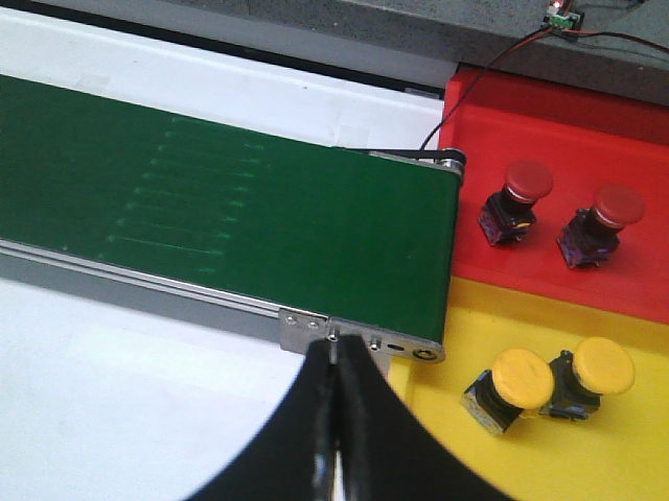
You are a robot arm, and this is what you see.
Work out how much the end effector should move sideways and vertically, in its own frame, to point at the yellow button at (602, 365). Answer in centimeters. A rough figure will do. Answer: Move the gripper 17 cm to the right and 12 cm down.
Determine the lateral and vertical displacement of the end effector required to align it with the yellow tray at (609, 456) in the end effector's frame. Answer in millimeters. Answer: Aligning the claw with the yellow tray at (609, 456) in the end effector's frame takes 194 mm to the right and 204 mm down.
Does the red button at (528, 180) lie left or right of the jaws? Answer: Going by the photo, right.
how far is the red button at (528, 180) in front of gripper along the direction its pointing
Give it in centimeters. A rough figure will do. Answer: About 30 cm along the axis.
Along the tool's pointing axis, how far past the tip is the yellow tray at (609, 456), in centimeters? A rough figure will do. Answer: Around 20 cm forward.
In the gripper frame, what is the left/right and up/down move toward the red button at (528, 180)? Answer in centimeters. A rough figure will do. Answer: Aligning the claw with the red button at (528, 180) in the end effector's frame takes 15 cm to the right and 3 cm down.
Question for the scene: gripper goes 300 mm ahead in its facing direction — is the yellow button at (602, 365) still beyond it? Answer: No
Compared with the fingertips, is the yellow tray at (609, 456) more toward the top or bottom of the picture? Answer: The yellow tray at (609, 456) is closer to the bottom edge than the fingertips.
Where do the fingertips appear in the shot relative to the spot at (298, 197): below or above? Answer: In the shot, the fingertips are below the spot at (298, 197).
